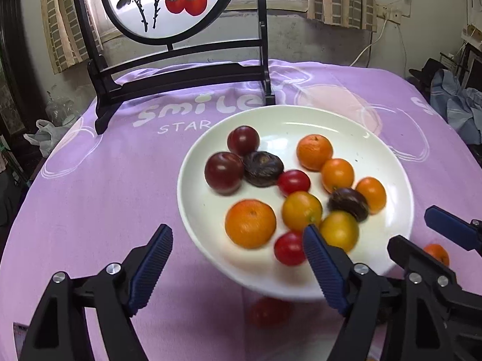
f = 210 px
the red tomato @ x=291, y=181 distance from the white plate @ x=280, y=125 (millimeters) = 117
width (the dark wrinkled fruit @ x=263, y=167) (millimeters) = 41
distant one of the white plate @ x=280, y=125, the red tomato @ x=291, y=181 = white plate
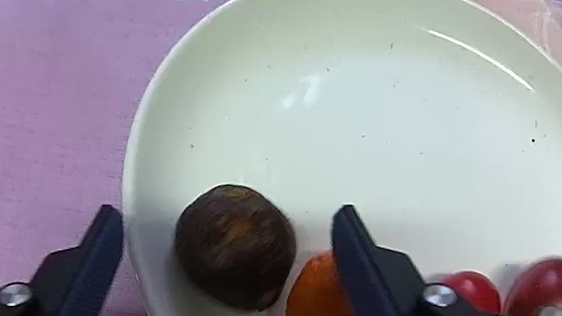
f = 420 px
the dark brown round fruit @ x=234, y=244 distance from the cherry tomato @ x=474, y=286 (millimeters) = 88
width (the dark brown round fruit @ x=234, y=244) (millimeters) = 41
